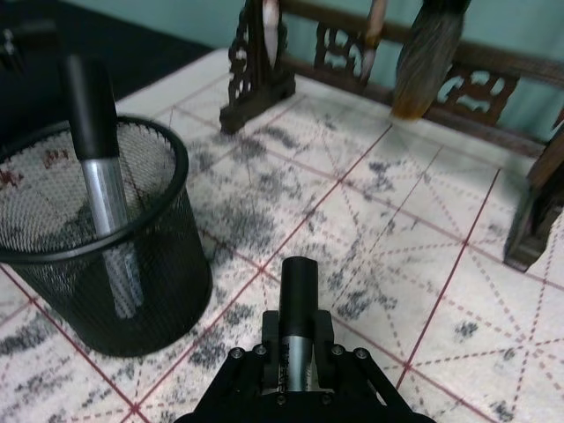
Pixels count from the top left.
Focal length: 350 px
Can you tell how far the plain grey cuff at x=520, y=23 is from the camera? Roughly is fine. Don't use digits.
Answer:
Not in this picture
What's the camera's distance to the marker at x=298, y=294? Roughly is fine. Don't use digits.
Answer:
One hundred sixty-two millimetres
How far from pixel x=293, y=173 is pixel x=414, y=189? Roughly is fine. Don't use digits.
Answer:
Ninety millimetres
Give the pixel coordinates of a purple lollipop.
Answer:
Can't see any purple lollipop
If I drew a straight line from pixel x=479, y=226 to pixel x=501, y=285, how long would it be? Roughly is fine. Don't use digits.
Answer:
Forty-five millimetres
